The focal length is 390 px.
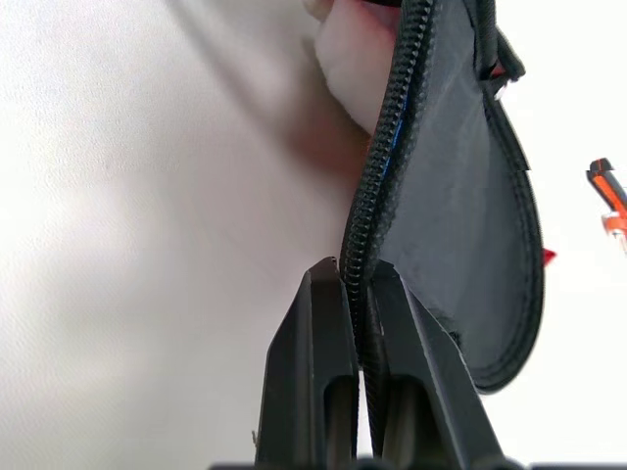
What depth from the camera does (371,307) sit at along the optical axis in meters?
0.071

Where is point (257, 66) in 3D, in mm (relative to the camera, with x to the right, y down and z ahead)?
(-23, -75, 170)

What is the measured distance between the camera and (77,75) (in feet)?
0.431

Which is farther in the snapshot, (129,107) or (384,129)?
(129,107)

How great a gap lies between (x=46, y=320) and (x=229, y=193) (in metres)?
0.074

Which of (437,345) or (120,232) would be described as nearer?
(437,345)

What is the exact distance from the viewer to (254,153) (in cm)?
16.3

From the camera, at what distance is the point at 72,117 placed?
0.128 m

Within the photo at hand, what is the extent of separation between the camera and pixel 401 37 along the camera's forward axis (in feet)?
0.234

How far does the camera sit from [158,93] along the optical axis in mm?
146

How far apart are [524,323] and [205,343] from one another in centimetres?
19.5

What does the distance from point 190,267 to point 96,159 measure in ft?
0.158

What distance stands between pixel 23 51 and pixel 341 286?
131mm

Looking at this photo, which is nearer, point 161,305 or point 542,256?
point 161,305

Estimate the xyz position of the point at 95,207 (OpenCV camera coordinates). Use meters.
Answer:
(-0.070, -0.009, 0.126)

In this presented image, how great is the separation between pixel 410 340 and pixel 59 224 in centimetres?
11.1

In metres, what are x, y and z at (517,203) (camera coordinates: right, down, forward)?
(0.136, -0.021, 0.250)

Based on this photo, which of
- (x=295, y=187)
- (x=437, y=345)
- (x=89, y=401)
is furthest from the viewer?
(x=295, y=187)

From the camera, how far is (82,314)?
117 mm

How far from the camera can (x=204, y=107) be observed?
156mm

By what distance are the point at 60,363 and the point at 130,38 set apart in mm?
116

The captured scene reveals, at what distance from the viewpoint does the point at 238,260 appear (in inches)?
5.80

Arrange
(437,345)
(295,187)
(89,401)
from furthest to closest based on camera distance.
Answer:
1. (295,187)
2. (89,401)
3. (437,345)
